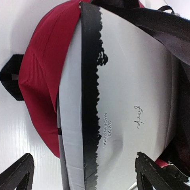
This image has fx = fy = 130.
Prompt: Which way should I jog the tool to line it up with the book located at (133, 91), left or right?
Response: It's right for the book located at (133, 91).

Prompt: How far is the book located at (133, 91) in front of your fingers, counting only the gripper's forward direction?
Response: Approximately 3.8cm.

